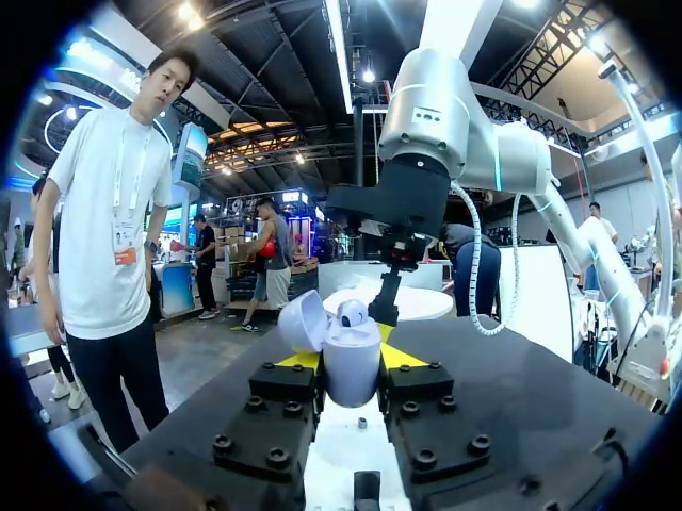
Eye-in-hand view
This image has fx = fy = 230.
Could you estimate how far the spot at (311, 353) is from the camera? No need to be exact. Around 95 millimetres
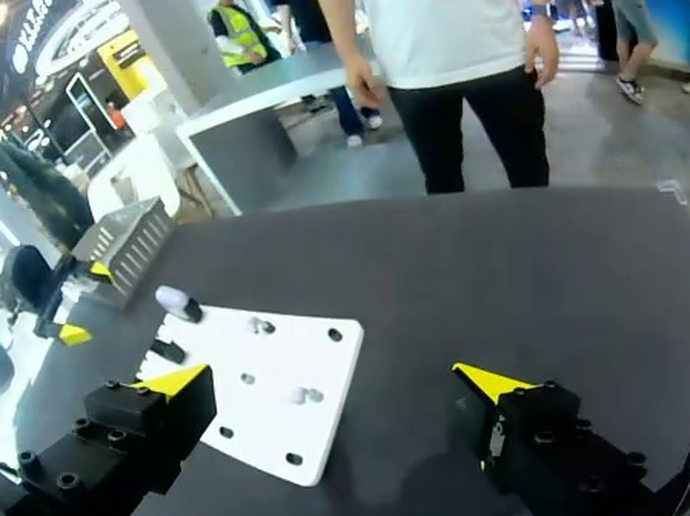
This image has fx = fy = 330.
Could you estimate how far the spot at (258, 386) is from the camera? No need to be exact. Around 294 millimetres
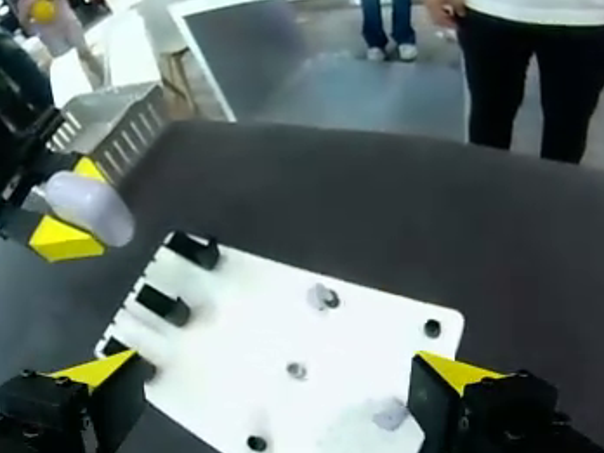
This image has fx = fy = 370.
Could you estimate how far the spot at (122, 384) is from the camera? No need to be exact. Around 85 millimetres
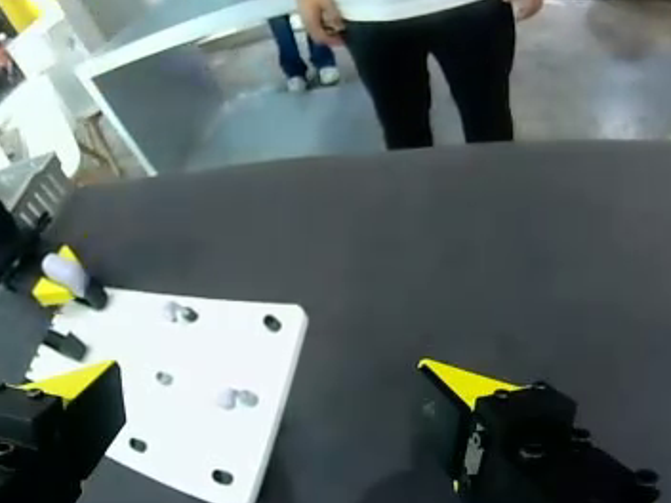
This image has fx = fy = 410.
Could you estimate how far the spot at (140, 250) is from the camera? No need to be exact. Around 415 millimetres
